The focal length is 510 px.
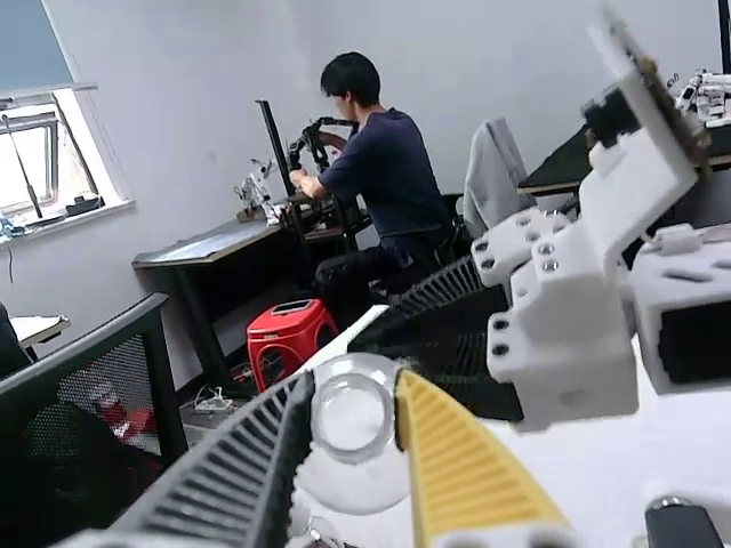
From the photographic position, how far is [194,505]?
0.270ft

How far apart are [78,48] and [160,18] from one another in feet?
1.480

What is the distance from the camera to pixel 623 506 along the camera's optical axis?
37.8 centimetres

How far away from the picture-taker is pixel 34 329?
1.529 meters

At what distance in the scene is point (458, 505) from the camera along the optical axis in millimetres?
88

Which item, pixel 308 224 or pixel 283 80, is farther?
pixel 283 80

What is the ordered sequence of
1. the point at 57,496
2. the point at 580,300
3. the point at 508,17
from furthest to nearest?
1. the point at 508,17
2. the point at 57,496
3. the point at 580,300

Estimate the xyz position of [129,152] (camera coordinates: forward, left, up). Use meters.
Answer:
(2.259, 1.040, 0.535)

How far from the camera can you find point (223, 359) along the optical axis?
2140 mm

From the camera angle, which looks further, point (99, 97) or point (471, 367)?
point (99, 97)

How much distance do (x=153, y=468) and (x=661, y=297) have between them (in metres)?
0.704

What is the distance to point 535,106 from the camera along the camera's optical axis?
2.403 metres

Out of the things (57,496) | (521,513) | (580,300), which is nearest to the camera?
(521,513)

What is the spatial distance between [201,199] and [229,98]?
22.64 inches

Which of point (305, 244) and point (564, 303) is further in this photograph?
point (305, 244)

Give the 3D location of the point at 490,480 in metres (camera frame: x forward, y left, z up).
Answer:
(0.091, -0.022, -0.036)

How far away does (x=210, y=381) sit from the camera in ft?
7.187

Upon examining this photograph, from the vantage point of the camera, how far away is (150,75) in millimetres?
2355

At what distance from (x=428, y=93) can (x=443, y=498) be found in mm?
2779

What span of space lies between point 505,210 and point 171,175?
1.539m

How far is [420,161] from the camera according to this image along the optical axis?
1757 mm

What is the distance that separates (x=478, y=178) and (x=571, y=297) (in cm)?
163.6

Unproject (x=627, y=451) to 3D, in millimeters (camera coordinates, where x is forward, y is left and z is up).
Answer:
(425, -214, -146)
